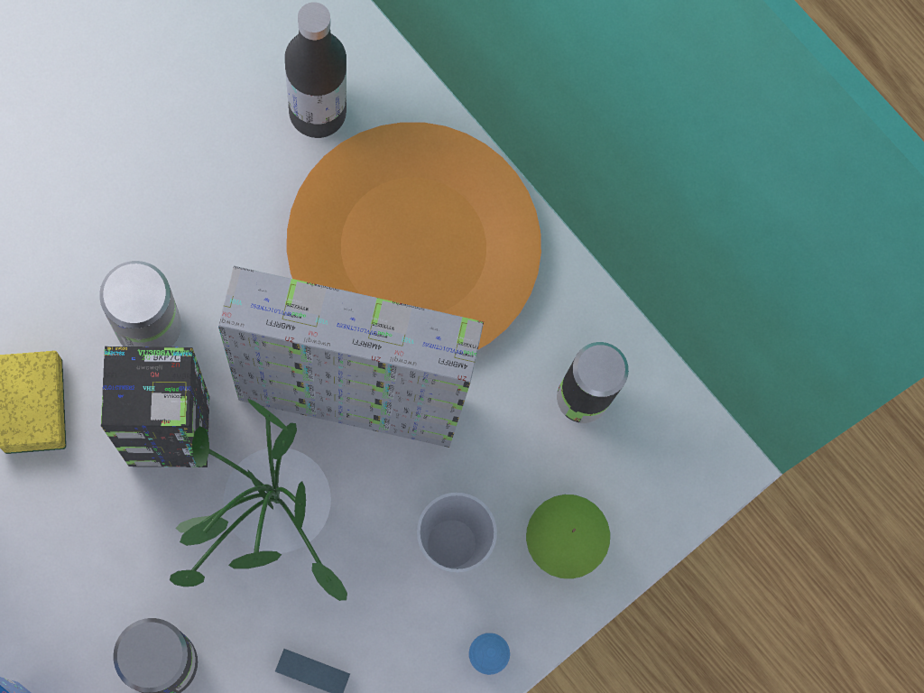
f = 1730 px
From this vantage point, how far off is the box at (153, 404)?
151 centimeters, roughly.
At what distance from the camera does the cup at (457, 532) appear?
That's 171 centimeters.
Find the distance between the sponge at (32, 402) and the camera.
Estimated at 168 centimeters.
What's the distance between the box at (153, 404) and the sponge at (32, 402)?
Straight line: 22 centimeters.
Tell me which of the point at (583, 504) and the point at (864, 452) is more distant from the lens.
I'd go with the point at (864, 452).
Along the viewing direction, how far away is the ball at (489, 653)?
It's 165 centimeters away.
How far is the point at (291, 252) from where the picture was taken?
Depth: 175 centimeters.
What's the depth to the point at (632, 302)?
The point at (632, 302) sits about 178 centimeters away.
